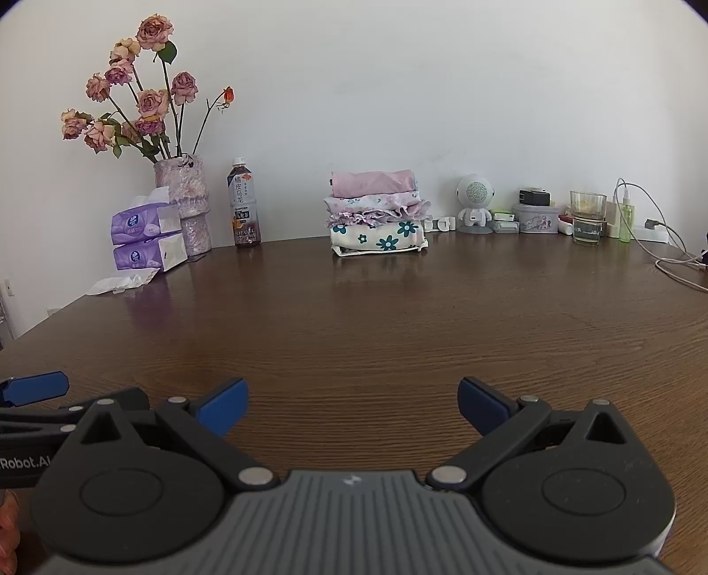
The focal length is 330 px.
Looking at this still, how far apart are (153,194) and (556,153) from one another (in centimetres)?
96.1

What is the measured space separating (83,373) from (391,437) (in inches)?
12.07

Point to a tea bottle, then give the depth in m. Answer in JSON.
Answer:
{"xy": [243, 207], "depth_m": 0.705}

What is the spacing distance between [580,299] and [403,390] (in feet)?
0.85

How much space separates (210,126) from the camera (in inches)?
27.41

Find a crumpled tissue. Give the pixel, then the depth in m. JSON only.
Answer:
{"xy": [119, 283], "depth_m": 0.517}

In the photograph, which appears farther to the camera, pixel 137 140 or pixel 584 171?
pixel 584 171

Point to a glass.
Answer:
(586, 217)

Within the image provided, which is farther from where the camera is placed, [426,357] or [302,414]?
[426,357]

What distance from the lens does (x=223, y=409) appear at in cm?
9.9

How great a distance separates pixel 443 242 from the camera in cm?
62.6

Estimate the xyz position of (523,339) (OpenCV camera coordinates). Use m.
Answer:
(0.148, 0.035, 0.260)

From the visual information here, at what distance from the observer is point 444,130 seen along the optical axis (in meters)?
0.68

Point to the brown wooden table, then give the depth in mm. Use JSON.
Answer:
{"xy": [398, 319], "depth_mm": 321}

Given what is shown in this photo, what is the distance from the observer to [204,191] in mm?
702

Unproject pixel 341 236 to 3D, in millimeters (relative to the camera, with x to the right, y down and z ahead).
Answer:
(-20, -106, 555)

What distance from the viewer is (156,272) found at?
0.56m

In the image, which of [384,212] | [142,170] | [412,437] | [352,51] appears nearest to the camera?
[412,437]

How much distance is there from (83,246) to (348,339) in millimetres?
1104

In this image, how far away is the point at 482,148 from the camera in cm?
68.6

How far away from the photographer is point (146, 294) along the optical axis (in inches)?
18.59
